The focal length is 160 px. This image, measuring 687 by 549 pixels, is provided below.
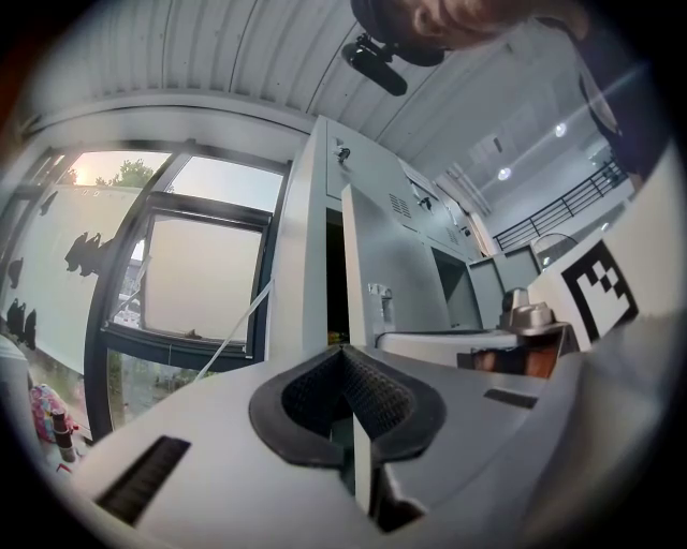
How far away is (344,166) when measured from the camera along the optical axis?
1.118ft

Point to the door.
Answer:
(386, 269)

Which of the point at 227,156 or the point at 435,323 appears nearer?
the point at 435,323

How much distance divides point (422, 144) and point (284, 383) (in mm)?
2131

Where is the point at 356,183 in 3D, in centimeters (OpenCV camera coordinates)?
(3.4, -19.5, 33.5)

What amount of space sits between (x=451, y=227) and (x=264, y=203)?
1204 mm

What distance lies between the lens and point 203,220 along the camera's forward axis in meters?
0.820

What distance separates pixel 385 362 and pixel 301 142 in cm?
147.9

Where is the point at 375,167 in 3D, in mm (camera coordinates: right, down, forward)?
(98, -303, 422)

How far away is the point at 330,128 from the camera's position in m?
0.414

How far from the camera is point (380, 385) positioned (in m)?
0.071

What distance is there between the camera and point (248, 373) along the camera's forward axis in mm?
71

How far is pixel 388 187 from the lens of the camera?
0.406 metres

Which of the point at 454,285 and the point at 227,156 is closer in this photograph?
the point at 454,285

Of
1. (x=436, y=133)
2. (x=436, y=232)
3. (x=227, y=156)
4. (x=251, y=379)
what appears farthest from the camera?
(x=436, y=133)

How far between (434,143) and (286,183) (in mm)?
1542

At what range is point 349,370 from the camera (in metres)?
0.096

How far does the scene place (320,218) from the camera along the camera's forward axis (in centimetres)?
24.3
